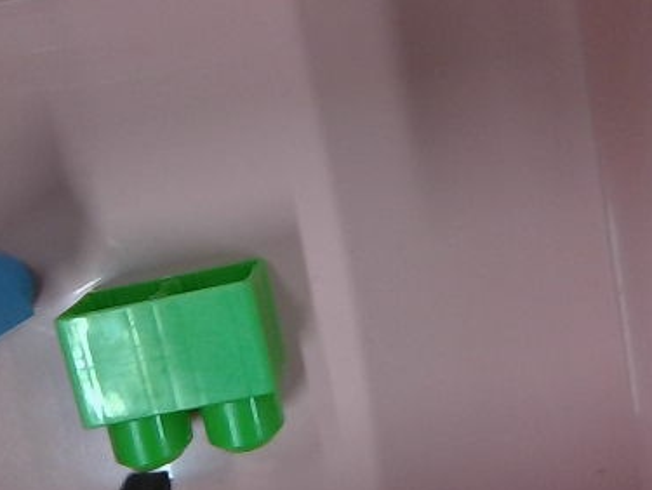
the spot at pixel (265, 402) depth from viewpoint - 26.3 centimetres.
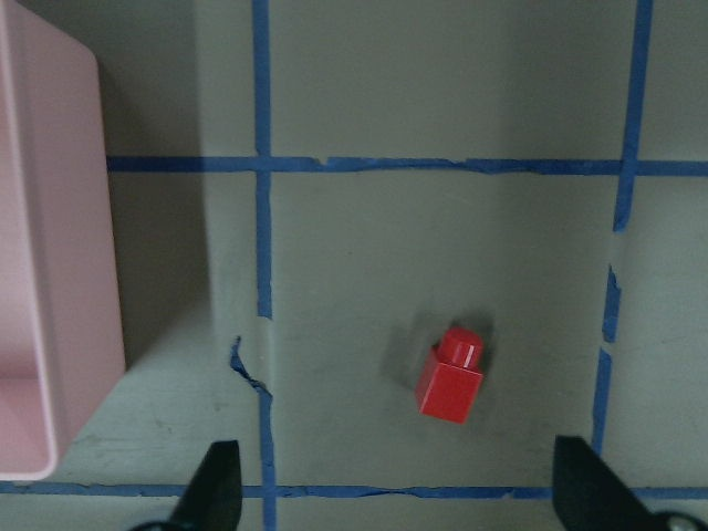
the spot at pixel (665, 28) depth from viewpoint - 31.5 centimetres.
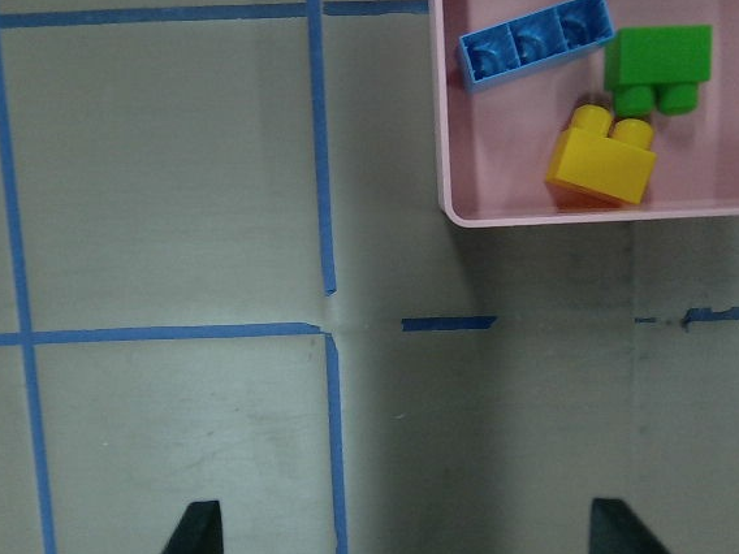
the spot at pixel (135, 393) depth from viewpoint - 47.6 centimetres.
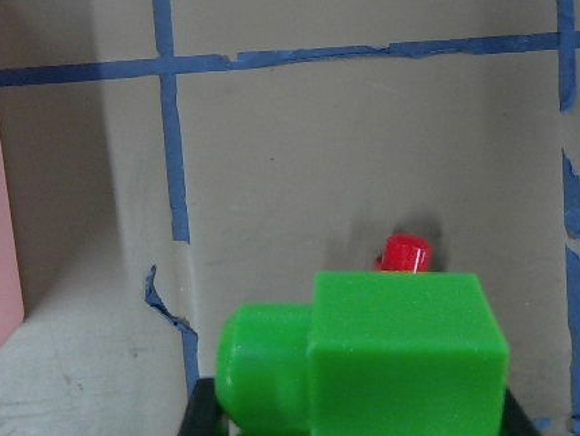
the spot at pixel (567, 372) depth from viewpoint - 39.5 centimetres.
